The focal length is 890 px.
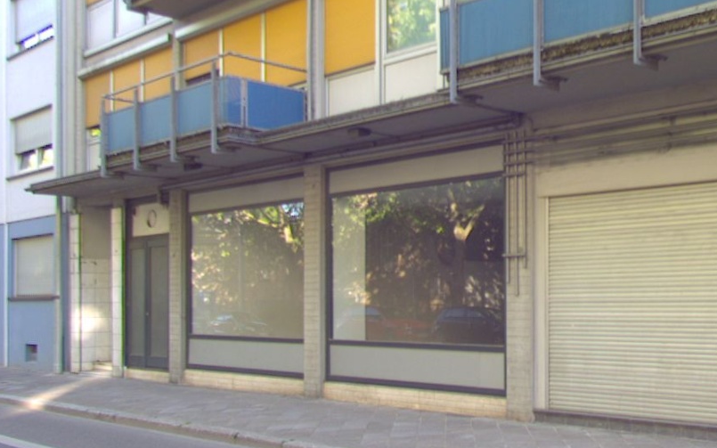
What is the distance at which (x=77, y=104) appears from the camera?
19894 millimetres

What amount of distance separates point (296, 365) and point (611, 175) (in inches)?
245

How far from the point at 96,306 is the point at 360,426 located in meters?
10.6

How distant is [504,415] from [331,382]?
133 inches

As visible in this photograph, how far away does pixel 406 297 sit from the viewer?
779 inches

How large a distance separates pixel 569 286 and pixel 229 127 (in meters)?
5.47

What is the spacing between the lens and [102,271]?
1979 centimetres

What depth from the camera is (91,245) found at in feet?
64.6

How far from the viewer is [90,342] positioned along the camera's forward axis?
1950 cm

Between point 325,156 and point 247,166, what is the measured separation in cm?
205

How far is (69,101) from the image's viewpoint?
20.0 m

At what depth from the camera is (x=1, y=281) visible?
74.7ft

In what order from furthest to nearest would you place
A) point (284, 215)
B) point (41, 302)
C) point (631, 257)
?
point (41, 302) > point (284, 215) > point (631, 257)

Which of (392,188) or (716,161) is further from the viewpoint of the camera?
(392,188)

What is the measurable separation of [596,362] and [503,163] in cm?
269

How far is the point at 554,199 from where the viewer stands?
10154mm

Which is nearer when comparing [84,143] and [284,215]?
[284,215]

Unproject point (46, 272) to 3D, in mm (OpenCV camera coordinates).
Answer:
(-6817, 1089, 21017)

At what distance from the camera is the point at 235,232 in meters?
17.1

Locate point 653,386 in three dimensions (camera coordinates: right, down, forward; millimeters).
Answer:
(3112, 1670, 8980)

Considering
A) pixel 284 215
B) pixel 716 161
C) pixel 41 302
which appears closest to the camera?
pixel 716 161

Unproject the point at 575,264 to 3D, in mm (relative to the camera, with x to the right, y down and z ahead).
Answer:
(2491, 445, 9914)

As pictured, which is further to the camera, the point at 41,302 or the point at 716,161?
the point at 41,302
